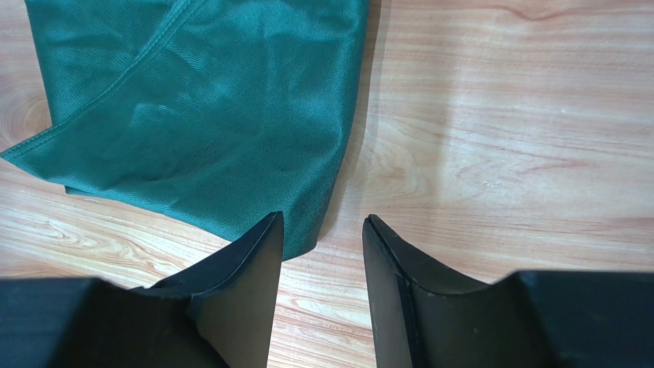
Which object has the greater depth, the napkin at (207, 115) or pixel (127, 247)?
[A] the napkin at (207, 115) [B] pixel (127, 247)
[B]
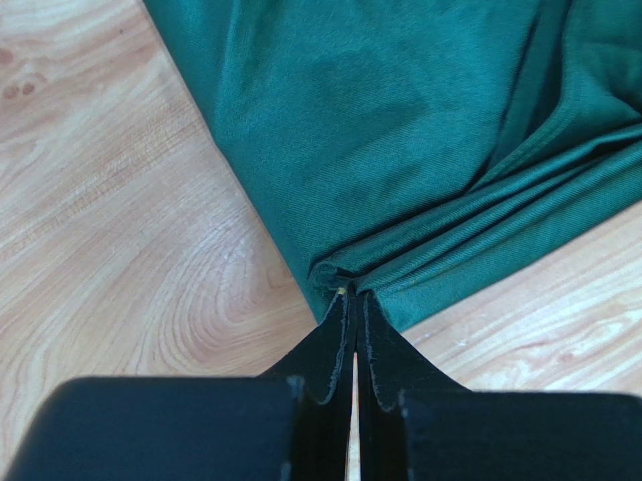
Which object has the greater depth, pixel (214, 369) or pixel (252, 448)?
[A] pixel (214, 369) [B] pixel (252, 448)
[A]
